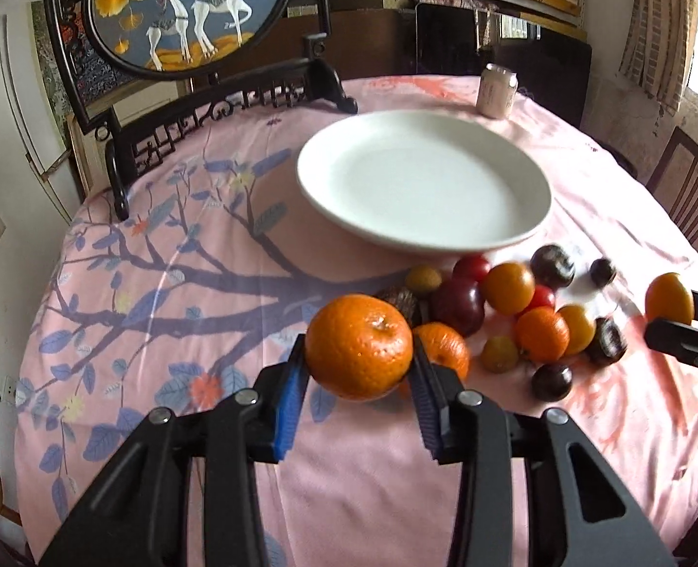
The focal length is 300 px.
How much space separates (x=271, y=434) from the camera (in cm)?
6.7

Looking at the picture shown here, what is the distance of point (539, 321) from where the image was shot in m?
0.157

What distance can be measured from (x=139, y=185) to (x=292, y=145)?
236 millimetres

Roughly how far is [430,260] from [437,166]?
0.460ft

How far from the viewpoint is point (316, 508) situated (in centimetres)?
13.4

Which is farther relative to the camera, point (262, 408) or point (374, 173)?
point (374, 173)

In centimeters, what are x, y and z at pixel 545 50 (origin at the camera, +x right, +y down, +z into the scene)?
(117.0, -137.3, 107.3)

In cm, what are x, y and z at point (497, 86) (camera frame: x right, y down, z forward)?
(24.1, -31.6, 36.3)

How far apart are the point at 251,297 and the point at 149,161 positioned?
1.034ft

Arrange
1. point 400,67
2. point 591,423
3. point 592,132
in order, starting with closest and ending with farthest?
point 591,423
point 400,67
point 592,132

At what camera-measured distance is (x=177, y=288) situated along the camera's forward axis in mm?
232

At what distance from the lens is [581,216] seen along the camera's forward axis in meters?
0.260

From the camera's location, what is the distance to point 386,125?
34.0 centimetres

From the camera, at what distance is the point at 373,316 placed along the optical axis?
0.102m

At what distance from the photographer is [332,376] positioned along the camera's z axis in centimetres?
9.4

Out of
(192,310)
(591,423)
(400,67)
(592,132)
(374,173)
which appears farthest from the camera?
(592,132)

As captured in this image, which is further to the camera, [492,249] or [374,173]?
[374,173]

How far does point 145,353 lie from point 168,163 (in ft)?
0.999

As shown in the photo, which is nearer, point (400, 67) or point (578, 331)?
point (578, 331)

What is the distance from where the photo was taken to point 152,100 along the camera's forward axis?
0.798 m

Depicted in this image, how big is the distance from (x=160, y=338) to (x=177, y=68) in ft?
1.136

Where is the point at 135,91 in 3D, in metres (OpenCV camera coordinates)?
(-0.828, -0.712, 0.740)

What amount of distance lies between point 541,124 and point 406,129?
29.1 centimetres
